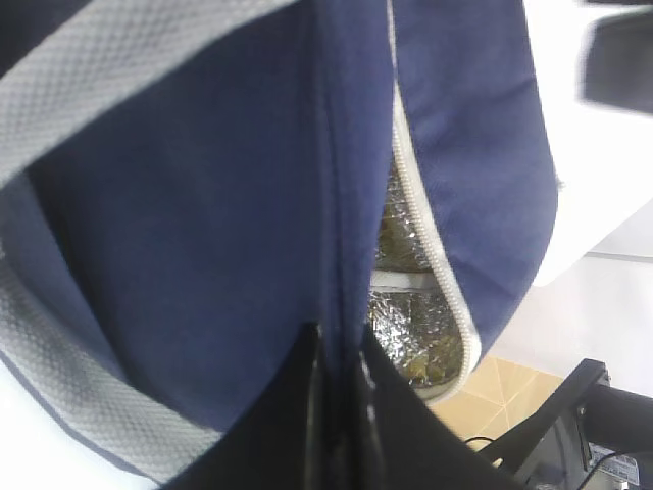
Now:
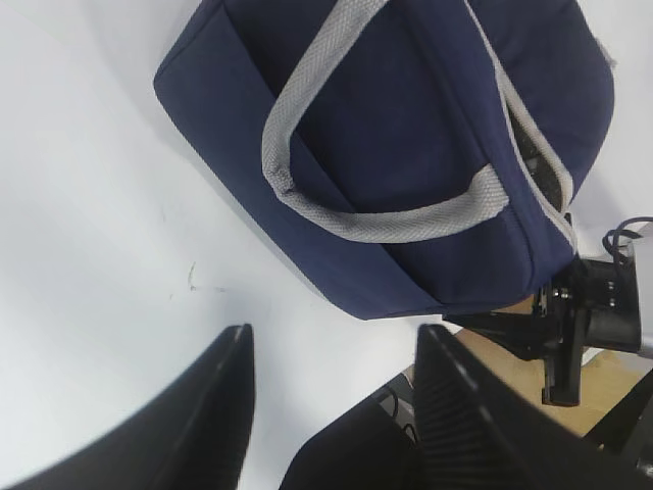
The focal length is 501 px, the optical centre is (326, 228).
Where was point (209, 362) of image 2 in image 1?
on the gripper
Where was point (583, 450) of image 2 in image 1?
on the gripper
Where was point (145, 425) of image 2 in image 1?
on the gripper
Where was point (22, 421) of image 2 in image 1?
out of view
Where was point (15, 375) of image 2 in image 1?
out of view
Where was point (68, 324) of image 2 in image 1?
out of view
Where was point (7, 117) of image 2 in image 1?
out of view
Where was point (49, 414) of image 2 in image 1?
out of view
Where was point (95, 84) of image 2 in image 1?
out of view
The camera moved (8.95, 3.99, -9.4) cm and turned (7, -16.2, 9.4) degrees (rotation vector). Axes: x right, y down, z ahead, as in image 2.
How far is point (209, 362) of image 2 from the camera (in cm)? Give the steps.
Same point in image 1: it moves with the camera, so can't triangulate
Depth ≈ 9.6 cm
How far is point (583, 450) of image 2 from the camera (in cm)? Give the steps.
Same point in image 1: it moves with the camera, so can't triangulate
Depth ≈ 7.0 cm
